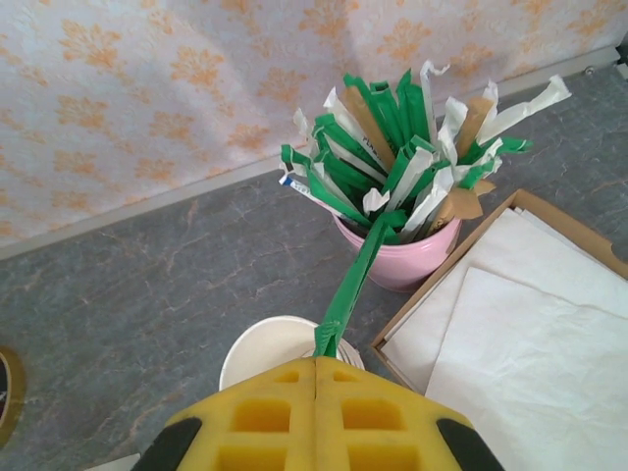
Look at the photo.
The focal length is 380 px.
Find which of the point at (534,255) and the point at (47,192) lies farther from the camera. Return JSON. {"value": "point at (47,192)"}
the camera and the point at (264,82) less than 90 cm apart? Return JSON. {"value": true}
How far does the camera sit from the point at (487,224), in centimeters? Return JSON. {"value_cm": 38.3}
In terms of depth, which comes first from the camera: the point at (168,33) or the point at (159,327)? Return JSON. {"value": "point at (168,33)"}
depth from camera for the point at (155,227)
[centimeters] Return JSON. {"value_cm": 54.1}
